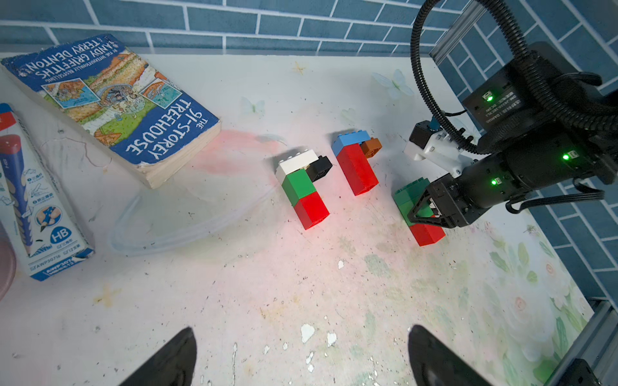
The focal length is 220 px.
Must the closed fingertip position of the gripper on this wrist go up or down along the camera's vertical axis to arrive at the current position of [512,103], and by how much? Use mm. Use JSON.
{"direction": "up", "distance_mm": 138}

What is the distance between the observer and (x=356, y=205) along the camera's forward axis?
0.38m

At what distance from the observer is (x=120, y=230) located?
0.26 metres

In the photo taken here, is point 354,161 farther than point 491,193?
Yes

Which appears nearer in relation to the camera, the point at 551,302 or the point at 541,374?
the point at 541,374

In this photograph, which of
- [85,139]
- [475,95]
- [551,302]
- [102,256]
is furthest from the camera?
[551,302]

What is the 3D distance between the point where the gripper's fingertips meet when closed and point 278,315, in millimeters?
203

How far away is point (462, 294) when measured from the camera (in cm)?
38.3

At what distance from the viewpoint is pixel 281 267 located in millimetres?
301

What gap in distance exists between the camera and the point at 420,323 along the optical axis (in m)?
0.34

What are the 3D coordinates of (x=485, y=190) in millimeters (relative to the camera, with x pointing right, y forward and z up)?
(222, 262, 18)

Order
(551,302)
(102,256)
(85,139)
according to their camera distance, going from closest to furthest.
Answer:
(102,256) → (85,139) → (551,302)

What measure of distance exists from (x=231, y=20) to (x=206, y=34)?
5.0 cm

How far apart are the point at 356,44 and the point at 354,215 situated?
42.9 centimetres

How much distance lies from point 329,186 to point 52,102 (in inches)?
14.18

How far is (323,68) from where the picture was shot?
1.544 feet

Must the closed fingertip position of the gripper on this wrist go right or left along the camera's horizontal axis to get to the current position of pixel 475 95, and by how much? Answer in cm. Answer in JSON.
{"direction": "right", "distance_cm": 16.8}

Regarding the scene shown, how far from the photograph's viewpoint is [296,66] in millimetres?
445

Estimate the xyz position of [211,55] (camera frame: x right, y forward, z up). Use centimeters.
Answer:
(-16.1, 38.7, 25.2)

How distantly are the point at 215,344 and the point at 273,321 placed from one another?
0.228 ft

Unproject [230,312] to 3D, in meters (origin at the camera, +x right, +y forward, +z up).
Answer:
(-0.086, 0.264, -0.120)

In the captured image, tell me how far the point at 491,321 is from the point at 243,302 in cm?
43.3

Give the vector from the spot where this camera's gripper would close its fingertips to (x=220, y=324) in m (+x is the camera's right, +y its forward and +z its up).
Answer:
(-0.097, 0.161, -0.080)

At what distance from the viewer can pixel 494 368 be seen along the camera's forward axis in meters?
0.35

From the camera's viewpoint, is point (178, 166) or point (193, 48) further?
point (193, 48)

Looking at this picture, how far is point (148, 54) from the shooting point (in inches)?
13.61

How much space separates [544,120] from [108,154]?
45.1 centimetres
